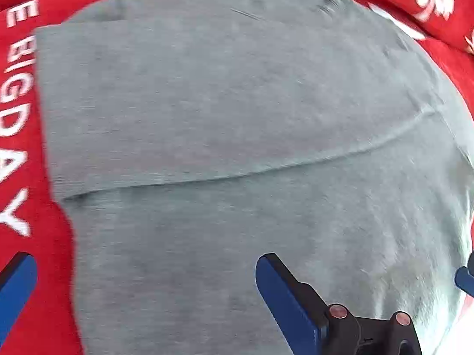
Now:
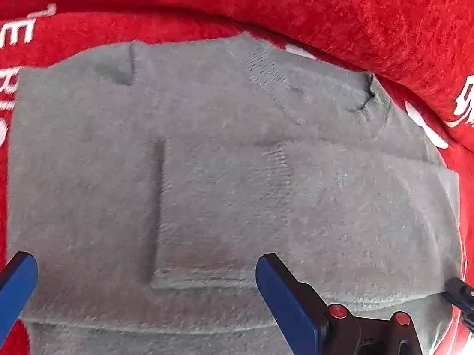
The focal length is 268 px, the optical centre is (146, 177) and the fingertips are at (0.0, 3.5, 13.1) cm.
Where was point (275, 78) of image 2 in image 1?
out of view
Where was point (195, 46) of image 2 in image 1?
out of view
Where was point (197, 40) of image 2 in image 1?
out of view
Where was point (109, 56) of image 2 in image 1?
[104, 6]
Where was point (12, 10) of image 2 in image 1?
[13, 1]
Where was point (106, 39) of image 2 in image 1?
out of view
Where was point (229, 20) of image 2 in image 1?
out of view
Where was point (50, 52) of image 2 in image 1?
[55, 17]
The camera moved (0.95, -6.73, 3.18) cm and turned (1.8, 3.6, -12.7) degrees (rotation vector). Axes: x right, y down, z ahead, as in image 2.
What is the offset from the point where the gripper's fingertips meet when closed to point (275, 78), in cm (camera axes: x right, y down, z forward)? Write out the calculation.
Same point in image 1: out of view, so can't triangulate
Depth: about 18.4 cm
Right of the camera: about 10.3 cm
Down from the camera: about -7.8 cm
Offset = (right, down, depth) - fingertips = (10.3, -7.8, 18.4) - (0.0, 3.5, 13.1) = (10.3, -11.3, 5.3) cm
Would the fingertips close on that exact spot? no
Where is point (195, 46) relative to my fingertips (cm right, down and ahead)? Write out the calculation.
Same point in image 1: out of view, so can't triangulate
Depth: about 18.7 cm
Right of the camera: about 3.8 cm
Down from the camera: about -10.1 cm
Offset = (right, down, depth) - fingertips = (3.8, -10.1, 18.7) - (0.0, 3.5, 13.1) = (3.8, -13.6, 5.6) cm
Would the fingertips close on that exact spot? no
